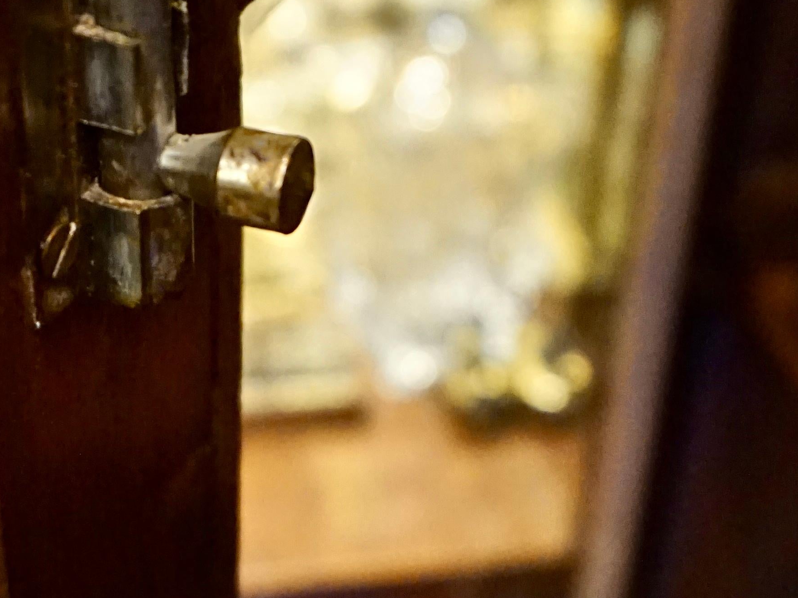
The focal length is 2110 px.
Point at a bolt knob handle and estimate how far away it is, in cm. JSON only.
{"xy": [245, 175], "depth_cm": 20.7}
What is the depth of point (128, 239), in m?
0.214
